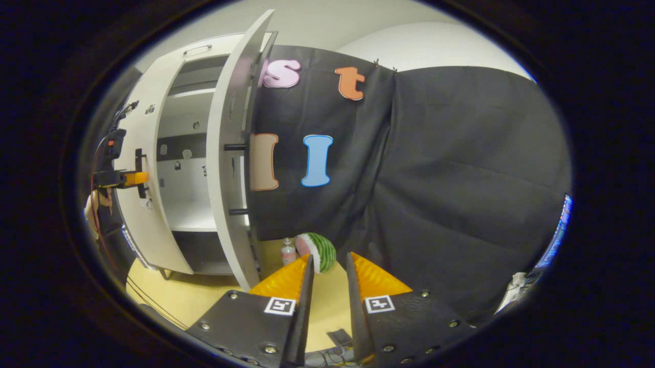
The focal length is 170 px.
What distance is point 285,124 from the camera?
601 mm

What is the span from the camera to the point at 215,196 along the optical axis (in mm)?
141

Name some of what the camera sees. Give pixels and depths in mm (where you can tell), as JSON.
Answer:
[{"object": "watermelon", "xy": [320, 250], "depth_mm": 630}, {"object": "cabinet shelf", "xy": [187, 214]}]

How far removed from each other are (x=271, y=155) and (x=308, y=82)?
15.66 inches

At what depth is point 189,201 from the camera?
0.502 meters

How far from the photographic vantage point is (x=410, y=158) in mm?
646

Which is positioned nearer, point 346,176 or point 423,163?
point 423,163

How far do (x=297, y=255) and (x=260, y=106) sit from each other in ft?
2.532

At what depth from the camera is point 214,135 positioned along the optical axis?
0.124 m

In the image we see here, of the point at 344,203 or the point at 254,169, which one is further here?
the point at 344,203

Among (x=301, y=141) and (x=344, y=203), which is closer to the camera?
(x=301, y=141)

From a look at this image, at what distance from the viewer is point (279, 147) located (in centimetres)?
63.3

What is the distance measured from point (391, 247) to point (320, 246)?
391mm

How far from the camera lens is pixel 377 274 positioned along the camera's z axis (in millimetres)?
101

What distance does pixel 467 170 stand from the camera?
42.5 centimetres

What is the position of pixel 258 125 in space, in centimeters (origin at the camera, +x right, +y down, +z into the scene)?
(-27.6, -27.7, 56.1)

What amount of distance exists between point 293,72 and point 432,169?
28.71 inches

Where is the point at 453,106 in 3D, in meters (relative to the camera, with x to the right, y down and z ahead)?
(0.481, -0.358, 0.420)
